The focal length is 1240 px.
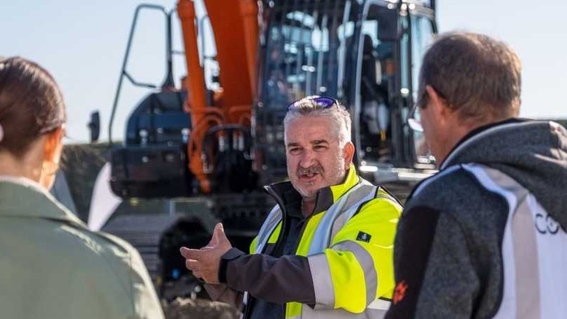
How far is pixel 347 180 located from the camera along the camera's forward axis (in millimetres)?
4282

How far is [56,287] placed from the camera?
2380mm

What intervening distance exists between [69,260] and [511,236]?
0.91 metres

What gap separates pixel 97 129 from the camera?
1153cm

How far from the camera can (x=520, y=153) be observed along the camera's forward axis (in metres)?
2.66

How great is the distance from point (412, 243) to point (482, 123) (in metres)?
0.34

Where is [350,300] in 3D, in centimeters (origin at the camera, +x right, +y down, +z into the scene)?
(21, 44, 383)

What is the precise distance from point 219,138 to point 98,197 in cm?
373

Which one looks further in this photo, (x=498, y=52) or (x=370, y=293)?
(x=370, y=293)

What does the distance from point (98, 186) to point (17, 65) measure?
12.9m

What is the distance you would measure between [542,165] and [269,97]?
8.25 meters

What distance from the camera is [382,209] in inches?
159

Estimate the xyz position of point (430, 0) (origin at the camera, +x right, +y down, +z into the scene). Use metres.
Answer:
(1.37, -1.48, 11.53)

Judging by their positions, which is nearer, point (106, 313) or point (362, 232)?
point (106, 313)

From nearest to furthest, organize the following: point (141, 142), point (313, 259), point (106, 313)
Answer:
1. point (106, 313)
2. point (313, 259)
3. point (141, 142)

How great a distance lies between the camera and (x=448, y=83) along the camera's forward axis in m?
2.73

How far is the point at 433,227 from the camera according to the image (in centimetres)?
259

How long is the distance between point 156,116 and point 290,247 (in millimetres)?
8166

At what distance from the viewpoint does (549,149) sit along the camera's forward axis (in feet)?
8.87

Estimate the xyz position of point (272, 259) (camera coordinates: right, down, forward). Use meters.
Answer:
(-0.03, 0.31, 3.79)

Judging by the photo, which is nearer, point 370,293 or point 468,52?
point 468,52

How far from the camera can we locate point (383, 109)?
10983mm

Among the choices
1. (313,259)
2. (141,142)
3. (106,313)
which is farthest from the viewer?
(141,142)
